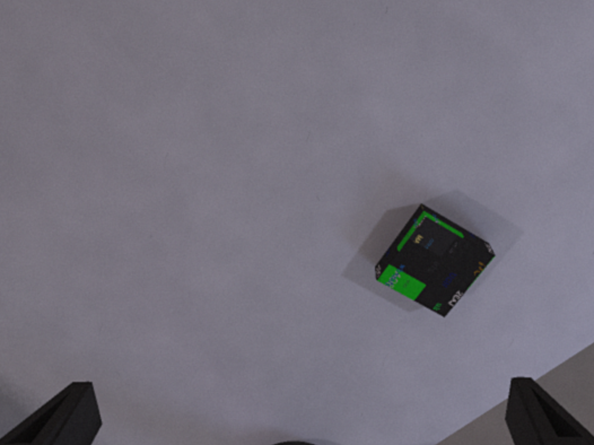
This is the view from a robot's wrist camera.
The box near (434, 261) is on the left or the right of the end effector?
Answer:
right
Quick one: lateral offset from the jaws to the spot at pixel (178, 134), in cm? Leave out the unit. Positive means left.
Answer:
10.7
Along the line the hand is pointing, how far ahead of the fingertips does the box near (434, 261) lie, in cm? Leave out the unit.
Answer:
21.7
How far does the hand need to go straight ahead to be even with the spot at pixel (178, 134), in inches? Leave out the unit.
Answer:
9.7
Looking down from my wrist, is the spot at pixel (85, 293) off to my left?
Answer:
Yes
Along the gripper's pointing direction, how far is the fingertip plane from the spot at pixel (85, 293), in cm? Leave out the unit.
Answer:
24.5
